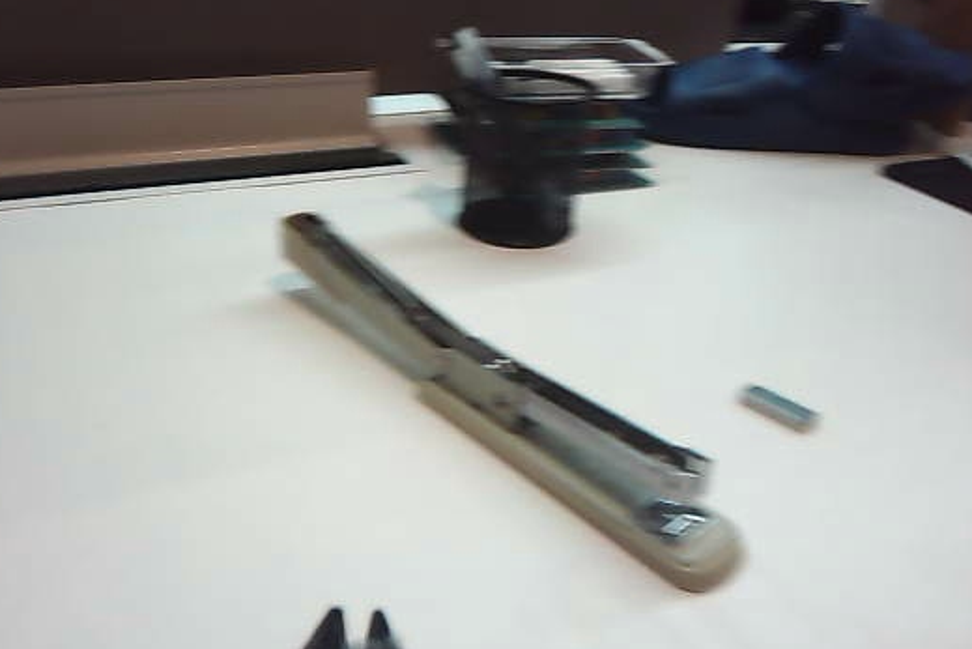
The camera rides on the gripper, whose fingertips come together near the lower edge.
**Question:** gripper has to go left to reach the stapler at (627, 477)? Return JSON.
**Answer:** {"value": false}

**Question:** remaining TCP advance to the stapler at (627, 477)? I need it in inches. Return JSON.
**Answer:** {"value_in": 8.1}

